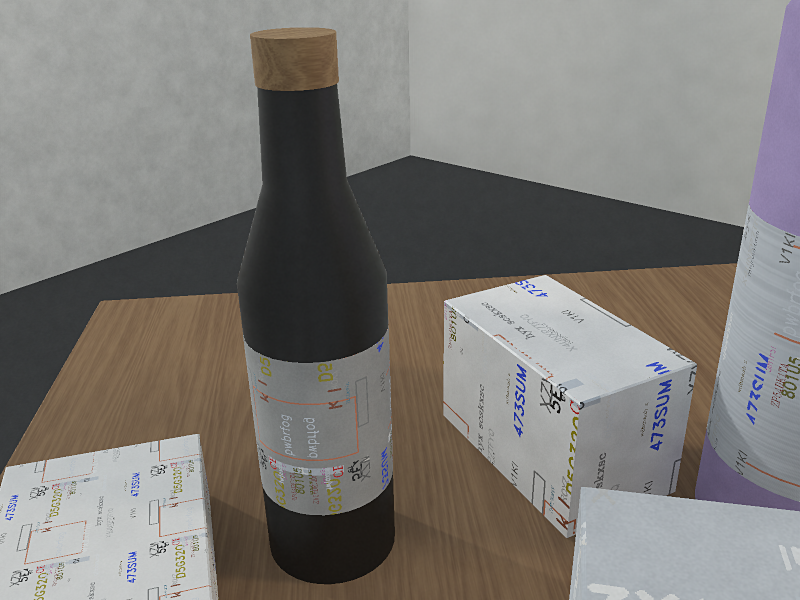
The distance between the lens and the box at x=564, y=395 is 341mm.
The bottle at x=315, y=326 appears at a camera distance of 287mm.
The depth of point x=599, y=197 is 3081mm.
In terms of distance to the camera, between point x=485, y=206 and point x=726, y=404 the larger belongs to point x=485, y=206.
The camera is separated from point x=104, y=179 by 2537mm.
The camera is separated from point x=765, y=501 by 338mm.
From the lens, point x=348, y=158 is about 3377mm away.
